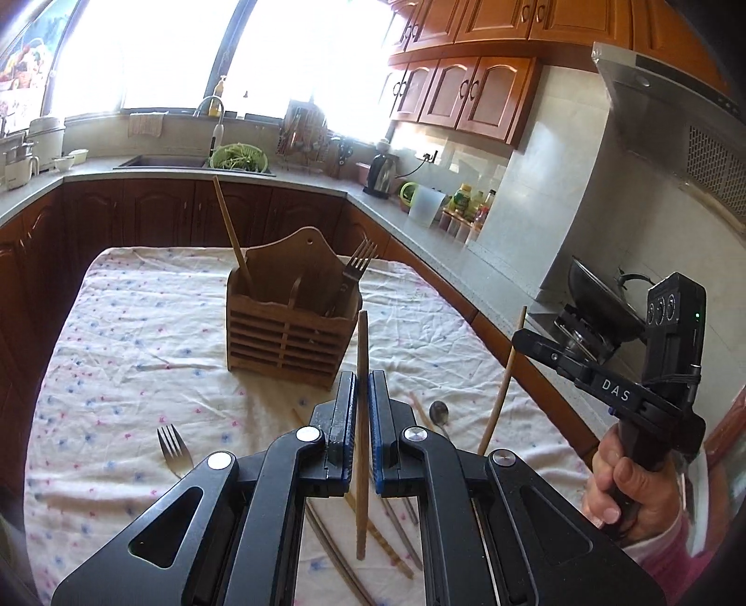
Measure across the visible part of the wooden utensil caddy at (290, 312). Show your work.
Actual span ~ 19.3 cm
Edge pixels: (278, 378), (307, 227)
Span in pixels = sqrt((307 - 278)**2 + (378 - 227)**2) = 154 px
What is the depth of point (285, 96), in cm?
150.3
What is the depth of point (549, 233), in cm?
79.2
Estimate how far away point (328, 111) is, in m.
1.48
